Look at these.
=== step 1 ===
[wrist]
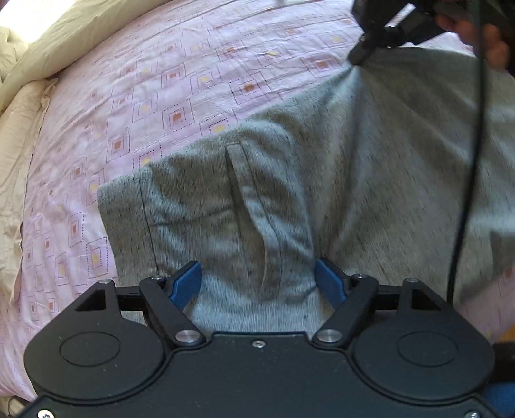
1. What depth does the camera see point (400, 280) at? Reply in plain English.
Point (400, 280) sits about 4.8 inches away.
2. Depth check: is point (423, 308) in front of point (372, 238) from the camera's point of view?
Yes
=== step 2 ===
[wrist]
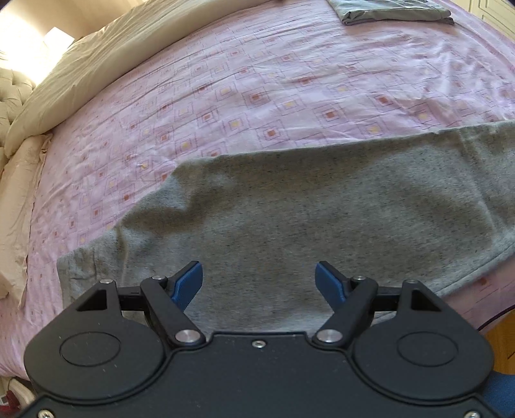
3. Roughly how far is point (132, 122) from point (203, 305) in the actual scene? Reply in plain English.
It comes to 15.2 inches.
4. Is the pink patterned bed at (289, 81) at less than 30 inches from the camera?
Yes
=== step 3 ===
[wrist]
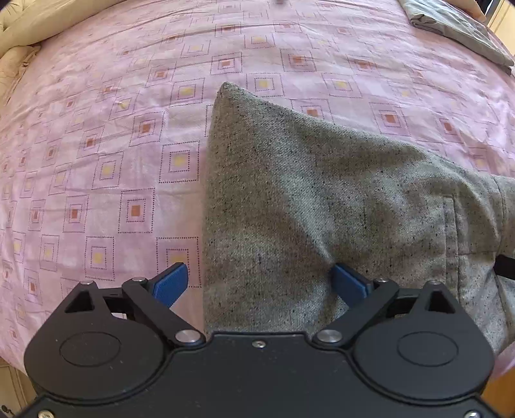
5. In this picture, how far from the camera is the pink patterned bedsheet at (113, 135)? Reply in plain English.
Approximately 8.2 inches.
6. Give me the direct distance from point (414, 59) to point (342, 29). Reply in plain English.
Approximately 4.2 inches.
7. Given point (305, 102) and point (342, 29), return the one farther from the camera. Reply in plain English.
Looks like point (342, 29).
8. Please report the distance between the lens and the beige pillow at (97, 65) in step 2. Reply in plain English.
Roughly 21.4 inches from the viewpoint.
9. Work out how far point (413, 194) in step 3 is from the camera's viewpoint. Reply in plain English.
Roughly 5.1 inches.
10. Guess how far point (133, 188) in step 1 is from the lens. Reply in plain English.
I'd say 5.8 inches.
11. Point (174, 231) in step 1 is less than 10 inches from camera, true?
Yes
